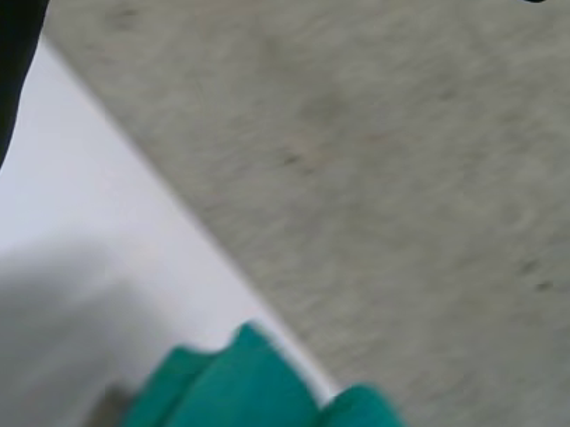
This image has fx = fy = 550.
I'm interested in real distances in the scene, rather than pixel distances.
So how far is the spot at pixel 48,41 from the spot at pixel 97,21? Roughly is fine. Say it as you would aloud. Five centimetres
So how far is the spot at pixel 343,205 from the spot at pixel 255,95? Roughly is fine. Say it as you would aloud. Thirteen centimetres
So how far is the spot at pixel 341,20 from the spot at pixel 506,220? Roughly is fine. Say it as you would aloud. Twenty-three centimetres
